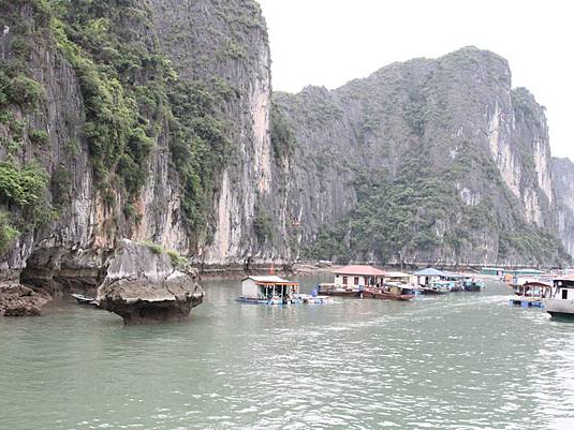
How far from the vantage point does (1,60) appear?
30697 millimetres

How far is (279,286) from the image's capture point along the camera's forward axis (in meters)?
43.0

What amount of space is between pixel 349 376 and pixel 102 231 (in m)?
24.6

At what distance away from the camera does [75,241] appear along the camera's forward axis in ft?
117

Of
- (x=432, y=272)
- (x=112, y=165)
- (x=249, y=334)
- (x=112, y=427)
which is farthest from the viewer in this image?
(x=432, y=272)

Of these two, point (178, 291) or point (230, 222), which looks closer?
point (178, 291)

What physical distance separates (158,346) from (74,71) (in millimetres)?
20674

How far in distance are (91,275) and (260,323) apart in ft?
54.7

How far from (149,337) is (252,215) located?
2171 inches

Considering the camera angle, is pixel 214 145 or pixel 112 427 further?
pixel 214 145

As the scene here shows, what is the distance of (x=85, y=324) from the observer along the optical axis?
86.1ft

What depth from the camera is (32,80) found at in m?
30.5

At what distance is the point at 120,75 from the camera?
4756cm

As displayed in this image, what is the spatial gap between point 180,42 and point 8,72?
4600 centimetres

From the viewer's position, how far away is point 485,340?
27.3m

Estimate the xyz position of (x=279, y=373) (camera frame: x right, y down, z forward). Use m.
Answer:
(-0.21, 4.34, 18.23)

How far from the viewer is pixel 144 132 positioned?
1698 inches

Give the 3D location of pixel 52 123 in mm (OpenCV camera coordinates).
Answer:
(-11643, -4519, 32906)

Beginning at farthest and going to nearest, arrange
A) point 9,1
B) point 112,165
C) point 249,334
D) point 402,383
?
point 112,165, point 9,1, point 249,334, point 402,383

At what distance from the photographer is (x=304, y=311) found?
37142 mm

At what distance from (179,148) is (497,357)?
37.7 m

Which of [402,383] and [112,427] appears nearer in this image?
[112,427]

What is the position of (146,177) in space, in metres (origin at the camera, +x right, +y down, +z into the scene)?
(-9.35, -2.50, 44.25)
